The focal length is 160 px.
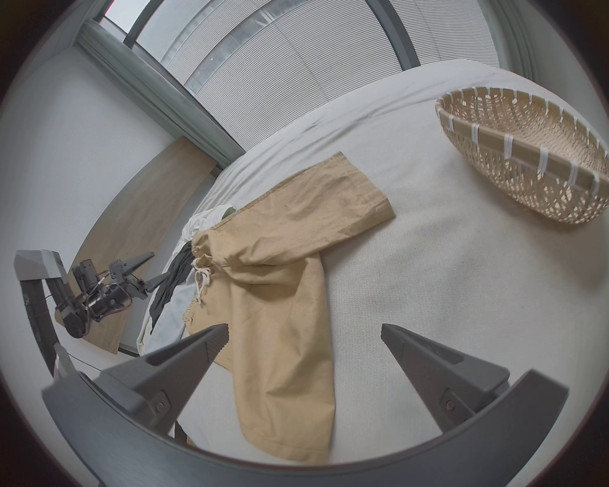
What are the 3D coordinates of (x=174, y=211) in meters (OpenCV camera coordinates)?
(-0.832, -0.210, 0.879)

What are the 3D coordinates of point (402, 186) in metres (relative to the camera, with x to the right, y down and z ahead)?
(0.132, -0.078, 0.197)

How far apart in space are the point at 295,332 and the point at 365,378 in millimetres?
80

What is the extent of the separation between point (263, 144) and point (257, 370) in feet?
3.65

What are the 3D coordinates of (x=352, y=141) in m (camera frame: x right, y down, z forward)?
(0.111, -0.237, 0.336)

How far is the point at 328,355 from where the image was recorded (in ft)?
0.46

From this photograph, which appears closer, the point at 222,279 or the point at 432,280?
the point at 432,280

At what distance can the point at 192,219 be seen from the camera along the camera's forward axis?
22.41 inches

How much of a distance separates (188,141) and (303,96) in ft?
3.12

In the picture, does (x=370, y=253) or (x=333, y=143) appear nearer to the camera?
(x=370, y=253)

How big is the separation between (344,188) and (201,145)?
54.52 inches

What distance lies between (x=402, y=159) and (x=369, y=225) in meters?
0.14

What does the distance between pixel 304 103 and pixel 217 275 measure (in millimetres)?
1187

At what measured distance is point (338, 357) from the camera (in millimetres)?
139

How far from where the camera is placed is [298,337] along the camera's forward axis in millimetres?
148

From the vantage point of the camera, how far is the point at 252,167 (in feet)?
2.25

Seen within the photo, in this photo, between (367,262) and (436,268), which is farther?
(367,262)

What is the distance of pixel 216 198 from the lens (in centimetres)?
74.9

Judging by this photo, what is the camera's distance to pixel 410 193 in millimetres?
183

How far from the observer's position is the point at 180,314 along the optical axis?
353 millimetres

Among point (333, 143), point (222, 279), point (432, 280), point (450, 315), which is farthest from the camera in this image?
point (333, 143)

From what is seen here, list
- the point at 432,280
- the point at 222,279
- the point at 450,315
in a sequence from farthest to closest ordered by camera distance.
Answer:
the point at 222,279 → the point at 432,280 → the point at 450,315

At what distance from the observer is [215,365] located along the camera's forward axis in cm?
21.6
